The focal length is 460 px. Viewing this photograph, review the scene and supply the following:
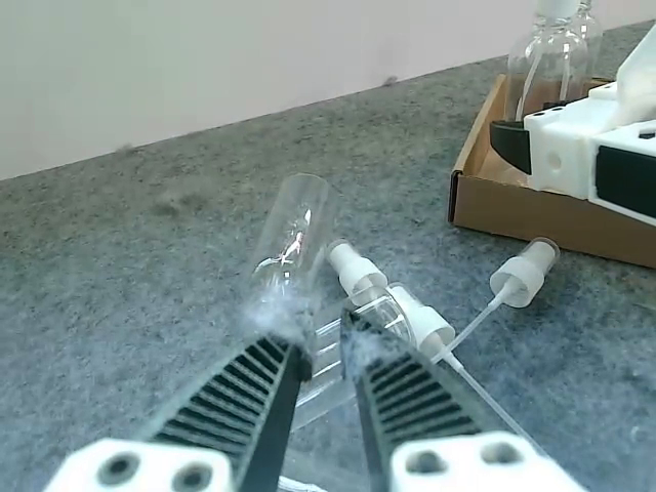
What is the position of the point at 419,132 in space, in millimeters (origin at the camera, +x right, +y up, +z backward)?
(80, 96, -403)

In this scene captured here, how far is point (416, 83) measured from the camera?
47.7 centimetres

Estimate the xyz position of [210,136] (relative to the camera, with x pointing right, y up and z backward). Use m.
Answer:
(-0.111, 0.101, -0.439)

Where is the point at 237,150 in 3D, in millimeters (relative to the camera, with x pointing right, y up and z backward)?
(-81, 83, -415)

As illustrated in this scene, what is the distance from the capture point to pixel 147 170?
40.7cm

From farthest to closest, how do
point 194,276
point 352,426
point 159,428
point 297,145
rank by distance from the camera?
point 297,145 → point 194,276 → point 352,426 → point 159,428

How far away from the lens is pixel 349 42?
448mm

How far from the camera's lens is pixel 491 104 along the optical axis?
341mm

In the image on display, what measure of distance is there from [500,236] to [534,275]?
55 mm

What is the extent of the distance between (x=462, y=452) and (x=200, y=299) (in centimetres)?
23.2

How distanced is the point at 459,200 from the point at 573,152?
0.084 metres

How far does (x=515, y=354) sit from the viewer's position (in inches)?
9.14

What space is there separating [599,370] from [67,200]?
0.395 metres

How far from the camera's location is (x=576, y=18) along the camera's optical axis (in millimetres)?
297

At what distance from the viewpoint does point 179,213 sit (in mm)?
355

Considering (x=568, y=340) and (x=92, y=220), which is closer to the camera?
(x=568, y=340)

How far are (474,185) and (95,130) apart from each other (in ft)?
1.115

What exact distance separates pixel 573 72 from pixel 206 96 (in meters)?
0.307

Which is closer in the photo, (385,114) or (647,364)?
(647,364)

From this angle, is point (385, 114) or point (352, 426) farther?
point (385, 114)

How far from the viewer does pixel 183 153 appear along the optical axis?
0.422 m

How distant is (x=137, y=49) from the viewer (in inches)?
15.60

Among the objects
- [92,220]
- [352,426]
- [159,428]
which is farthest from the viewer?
[92,220]
